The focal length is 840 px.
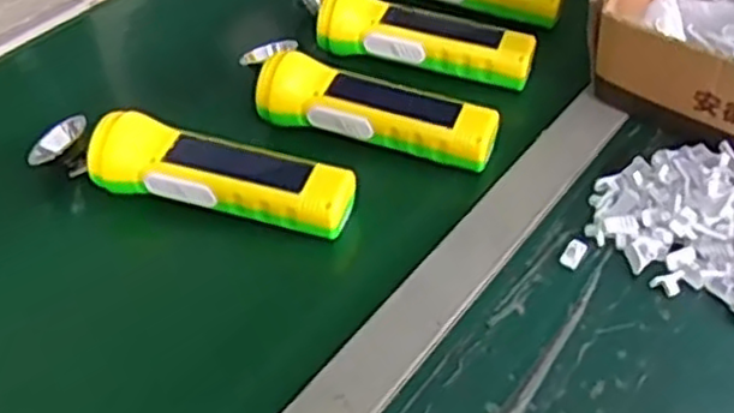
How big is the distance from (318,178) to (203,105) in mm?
567

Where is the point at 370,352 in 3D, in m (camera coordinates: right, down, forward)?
(0.002, 0.078, 0.461)

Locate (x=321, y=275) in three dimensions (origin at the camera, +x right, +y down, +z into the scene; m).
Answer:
(-0.030, 0.046, 0.577)

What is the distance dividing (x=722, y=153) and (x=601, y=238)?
0.11 metres

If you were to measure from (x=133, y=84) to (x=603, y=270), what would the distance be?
695 millimetres

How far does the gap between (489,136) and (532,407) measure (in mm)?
192

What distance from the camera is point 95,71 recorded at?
1010 millimetres

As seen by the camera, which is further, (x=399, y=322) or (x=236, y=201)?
(x=236, y=201)

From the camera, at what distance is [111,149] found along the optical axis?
1.784ft

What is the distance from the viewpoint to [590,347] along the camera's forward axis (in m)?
0.46

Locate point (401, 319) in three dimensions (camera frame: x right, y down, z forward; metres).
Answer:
(0.020, 0.063, 0.476)

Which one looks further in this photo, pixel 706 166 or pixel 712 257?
pixel 706 166

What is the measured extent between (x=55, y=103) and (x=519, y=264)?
700mm

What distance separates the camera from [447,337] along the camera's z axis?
0.47 metres

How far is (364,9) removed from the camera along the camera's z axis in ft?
2.08

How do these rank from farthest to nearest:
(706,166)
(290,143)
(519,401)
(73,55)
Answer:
(73,55), (290,143), (706,166), (519,401)

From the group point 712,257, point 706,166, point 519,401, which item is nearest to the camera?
point 519,401

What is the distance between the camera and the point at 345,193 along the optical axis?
0.53 metres

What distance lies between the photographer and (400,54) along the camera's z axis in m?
0.64

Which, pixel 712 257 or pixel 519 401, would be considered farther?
pixel 712 257

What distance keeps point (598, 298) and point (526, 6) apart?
28.8cm

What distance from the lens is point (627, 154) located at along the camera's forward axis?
0.56 m

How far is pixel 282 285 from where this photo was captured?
23.32 inches
